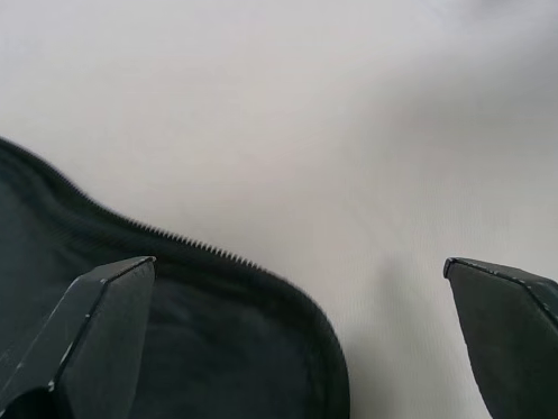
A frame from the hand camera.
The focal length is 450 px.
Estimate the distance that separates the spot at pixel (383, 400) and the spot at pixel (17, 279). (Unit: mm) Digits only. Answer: 126
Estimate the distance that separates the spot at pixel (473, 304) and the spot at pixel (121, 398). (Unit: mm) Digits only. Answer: 70
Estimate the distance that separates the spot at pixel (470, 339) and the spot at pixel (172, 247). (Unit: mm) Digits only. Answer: 96
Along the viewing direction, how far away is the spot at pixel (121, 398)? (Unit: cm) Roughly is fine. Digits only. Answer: 7
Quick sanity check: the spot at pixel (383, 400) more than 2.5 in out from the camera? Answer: yes
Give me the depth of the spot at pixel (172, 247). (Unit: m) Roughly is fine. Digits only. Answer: 0.15
